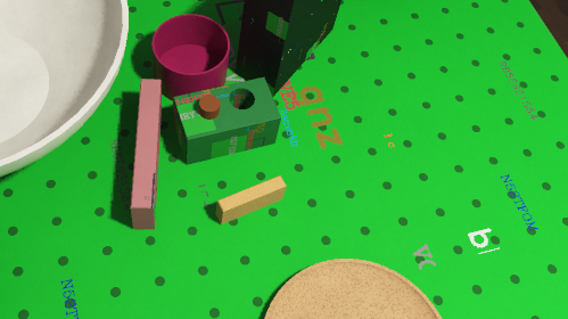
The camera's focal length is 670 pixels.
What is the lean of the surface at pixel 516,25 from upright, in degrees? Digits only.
90
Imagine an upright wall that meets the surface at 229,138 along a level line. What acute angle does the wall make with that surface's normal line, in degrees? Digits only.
90
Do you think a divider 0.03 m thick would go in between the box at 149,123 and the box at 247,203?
yes
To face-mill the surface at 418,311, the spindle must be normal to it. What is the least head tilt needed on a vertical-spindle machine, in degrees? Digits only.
22
